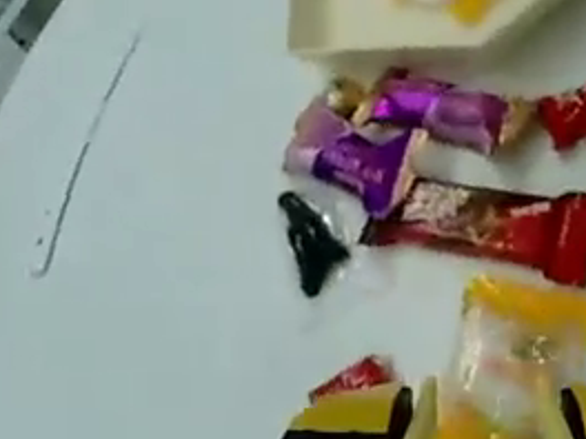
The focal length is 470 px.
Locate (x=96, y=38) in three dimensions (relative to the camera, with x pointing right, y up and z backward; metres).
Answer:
(-0.308, 0.239, -0.608)

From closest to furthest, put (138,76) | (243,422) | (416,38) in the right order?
1. (243,422)
2. (416,38)
3. (138,76)

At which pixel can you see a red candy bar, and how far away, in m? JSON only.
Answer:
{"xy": [491, 222], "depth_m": 0.165}

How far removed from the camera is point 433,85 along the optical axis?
20.2cm

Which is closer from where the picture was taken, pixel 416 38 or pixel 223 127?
pixel 416 38

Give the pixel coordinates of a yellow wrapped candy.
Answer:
[504, 369]

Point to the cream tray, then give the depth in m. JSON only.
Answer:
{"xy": [400, 21], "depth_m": 0.255}

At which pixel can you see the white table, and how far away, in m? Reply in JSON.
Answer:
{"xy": [158, 327], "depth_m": 0.268}

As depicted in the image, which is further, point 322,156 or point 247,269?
point 247,269

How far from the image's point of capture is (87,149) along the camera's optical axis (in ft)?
1.427

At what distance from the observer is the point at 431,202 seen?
0.183 meters

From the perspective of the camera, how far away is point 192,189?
30.1cm

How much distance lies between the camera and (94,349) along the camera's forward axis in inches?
11.86

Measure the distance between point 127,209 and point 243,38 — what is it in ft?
0.510

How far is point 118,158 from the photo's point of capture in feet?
1.252

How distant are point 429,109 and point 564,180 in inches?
2.67

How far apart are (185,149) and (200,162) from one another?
0.086 feet

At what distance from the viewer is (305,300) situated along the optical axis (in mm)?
215

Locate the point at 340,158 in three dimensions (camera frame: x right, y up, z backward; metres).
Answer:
(0.021, 0.027, -0.208)

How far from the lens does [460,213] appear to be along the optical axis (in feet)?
0.569

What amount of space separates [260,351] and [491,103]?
0.155m
